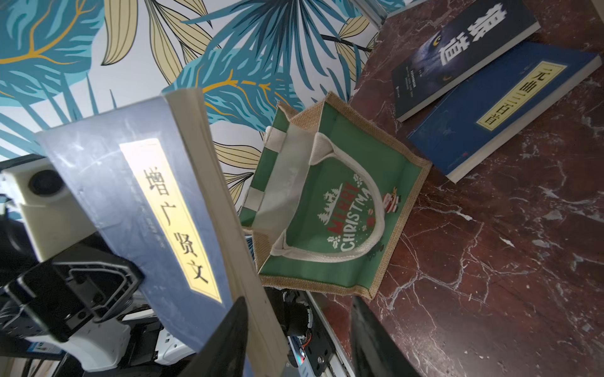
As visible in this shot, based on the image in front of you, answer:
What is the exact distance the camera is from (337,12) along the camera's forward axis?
0.621 meters

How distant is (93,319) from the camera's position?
0.626ft

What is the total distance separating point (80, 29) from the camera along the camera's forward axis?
1.415ft

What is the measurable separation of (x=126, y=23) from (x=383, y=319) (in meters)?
0.751

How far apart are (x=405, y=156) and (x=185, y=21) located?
0.557 metres

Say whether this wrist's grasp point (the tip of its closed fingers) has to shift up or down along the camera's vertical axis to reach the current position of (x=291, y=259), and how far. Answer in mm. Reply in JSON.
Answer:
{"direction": "down", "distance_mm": 49}

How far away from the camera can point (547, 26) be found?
0.294 m

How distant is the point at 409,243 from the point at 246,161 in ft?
1.569

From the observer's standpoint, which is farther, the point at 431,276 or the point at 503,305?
the point at 431,276

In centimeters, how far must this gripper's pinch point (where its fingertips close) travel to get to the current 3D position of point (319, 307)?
44.2

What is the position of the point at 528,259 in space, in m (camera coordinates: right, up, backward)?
(0.266, -0.079, -0.243)

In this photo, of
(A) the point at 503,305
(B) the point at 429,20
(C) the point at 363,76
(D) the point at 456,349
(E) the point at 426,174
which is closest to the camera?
(A) the point at 503,305

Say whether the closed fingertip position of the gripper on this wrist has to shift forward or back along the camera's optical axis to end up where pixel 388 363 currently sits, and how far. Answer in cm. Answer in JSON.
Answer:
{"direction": "back", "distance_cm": 3.5}

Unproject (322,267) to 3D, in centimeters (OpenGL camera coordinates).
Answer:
(4.1, -12.0, -33.4)

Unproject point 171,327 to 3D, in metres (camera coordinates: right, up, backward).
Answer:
(-0.112, -0.119, -0.189)

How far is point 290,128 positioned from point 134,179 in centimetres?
30.3

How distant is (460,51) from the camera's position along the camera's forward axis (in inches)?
14.45

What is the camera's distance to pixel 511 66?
0.306 m

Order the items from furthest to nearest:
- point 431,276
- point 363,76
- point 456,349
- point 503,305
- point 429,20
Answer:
point 363,76 > point 429,20 > point 431,276 > point 456,349 > point 503,305

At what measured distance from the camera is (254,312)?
11.0cm

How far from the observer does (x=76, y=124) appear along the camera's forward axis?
0.114 metres

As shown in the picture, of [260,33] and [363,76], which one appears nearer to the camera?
[260,33]

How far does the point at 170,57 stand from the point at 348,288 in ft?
2.000

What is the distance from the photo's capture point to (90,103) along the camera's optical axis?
473mm

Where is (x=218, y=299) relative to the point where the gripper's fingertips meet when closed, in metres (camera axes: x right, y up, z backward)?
(-0.046, -0.011, -0.028)

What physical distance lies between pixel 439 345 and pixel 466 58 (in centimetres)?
41.4

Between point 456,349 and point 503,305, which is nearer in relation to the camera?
point 503,305
